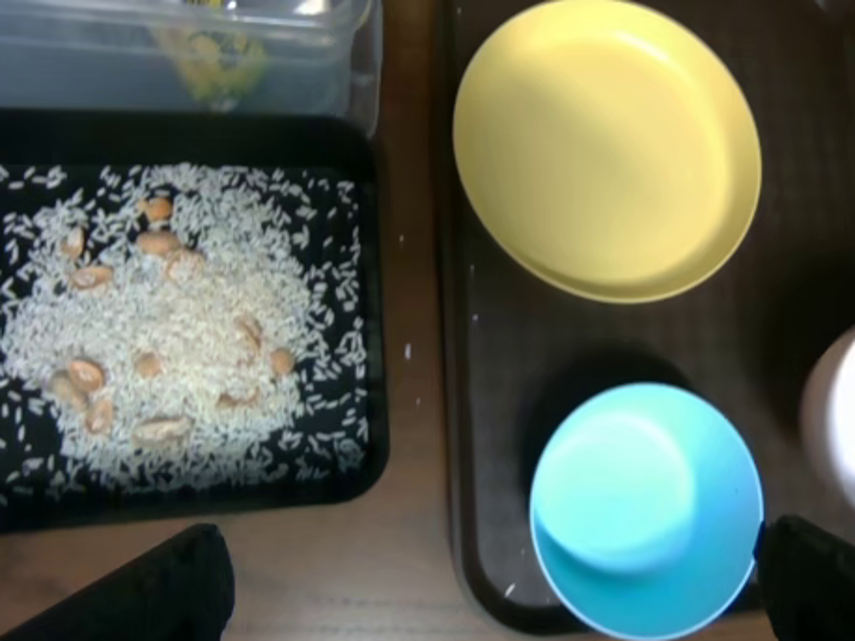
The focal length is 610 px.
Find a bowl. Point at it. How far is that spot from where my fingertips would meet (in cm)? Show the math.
Where the fingertips would meet: at (484, 552), depth ≈ 9.5 cm
Bowl: at (644, 488), depth ≈ 32.7 cm
Ahead = object depth - fingertip depth = 32.7 - 9.5 = 23.2 cm
Right of the fingertips ≈ 8.4 cm
Down from the fingertips ≈ 4.8 cm
Straight-line distance = sqrt(ahead^2 + right^2 + down^2) = sqrt(23.2^2 + 8.4^2 + 4.8^2) = 25.1 cm
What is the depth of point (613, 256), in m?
0.351
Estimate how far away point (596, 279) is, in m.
0.346
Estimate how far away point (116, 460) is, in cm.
28.7
